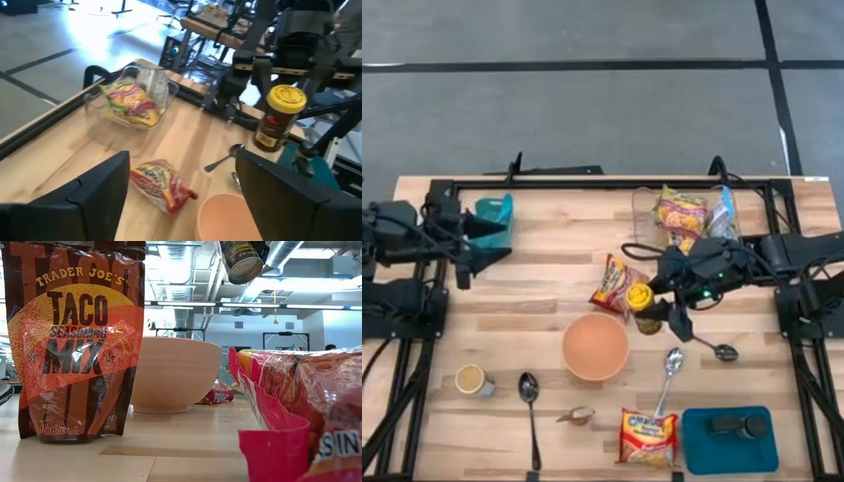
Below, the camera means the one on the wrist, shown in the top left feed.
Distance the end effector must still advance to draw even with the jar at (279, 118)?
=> ~20.3 centimeters
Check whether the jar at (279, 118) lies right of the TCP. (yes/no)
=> yes
